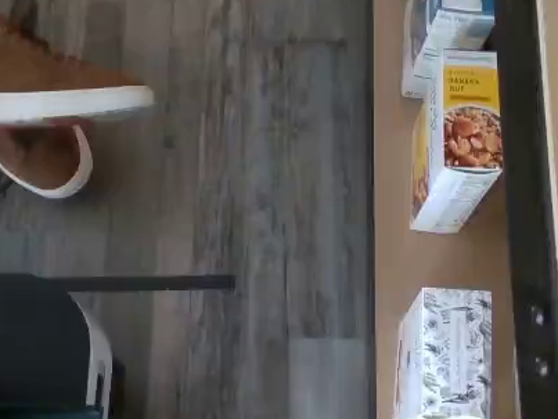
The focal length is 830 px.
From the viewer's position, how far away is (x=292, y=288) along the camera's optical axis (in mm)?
1043

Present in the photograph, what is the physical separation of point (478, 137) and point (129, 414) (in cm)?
54.0

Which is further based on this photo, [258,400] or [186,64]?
[186,64]

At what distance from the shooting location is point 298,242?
106.1 centimetres

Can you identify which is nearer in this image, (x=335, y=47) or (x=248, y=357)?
(x=248, y=357)

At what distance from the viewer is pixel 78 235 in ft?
3.51

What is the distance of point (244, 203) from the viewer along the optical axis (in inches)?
42.48

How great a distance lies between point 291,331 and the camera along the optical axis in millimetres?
1027

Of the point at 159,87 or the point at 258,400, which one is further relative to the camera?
the point at 159,87

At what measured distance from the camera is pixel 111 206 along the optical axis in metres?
1.08

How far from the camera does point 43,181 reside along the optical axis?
1.00 meters

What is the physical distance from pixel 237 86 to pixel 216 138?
8.2 cm

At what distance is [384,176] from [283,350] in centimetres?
25.0

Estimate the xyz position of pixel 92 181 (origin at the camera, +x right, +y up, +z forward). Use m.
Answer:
(-0.245, 0.036, 1.093)

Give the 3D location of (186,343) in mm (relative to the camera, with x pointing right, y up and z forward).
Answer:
(-115, -166, 1026)

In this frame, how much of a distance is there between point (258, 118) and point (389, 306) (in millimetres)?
343

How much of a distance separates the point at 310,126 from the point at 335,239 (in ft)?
0.53

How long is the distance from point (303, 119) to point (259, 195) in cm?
12.3

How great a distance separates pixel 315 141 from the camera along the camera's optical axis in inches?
43.51

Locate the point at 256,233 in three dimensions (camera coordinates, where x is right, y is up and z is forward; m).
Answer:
(-0.028, -0.030, 1.066)

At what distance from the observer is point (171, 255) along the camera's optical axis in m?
1.06
